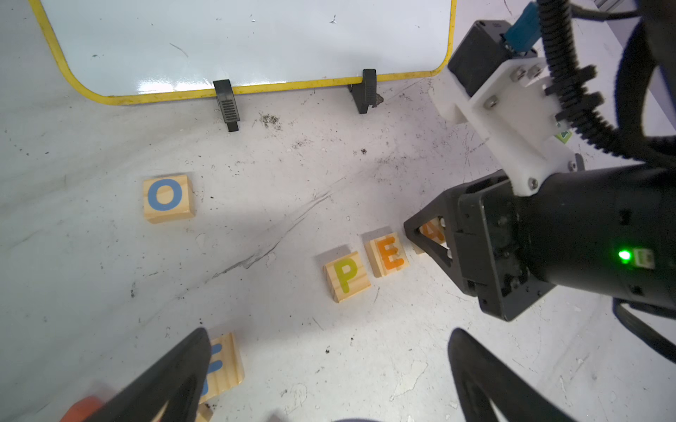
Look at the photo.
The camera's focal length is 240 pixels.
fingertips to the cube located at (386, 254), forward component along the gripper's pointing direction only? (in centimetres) 10.4 centimetres more.
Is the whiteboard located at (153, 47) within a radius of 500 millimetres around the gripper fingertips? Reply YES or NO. YES.
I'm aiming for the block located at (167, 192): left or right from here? Left, that's it.
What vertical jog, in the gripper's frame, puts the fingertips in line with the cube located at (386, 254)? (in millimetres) Go 37 millimetres down.
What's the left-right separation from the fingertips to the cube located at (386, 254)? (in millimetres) 46 millimetres to the right, more or less.
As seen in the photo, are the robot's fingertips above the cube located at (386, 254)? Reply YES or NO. NO.
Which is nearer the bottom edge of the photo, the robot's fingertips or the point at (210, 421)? The point at (210, 421) is closer to the bottom edge than the robot's fingertips.
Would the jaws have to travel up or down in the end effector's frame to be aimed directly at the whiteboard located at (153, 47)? It's up.
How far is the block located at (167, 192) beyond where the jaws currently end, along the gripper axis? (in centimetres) Roughly 10.3 centimetres ahead of the tips.
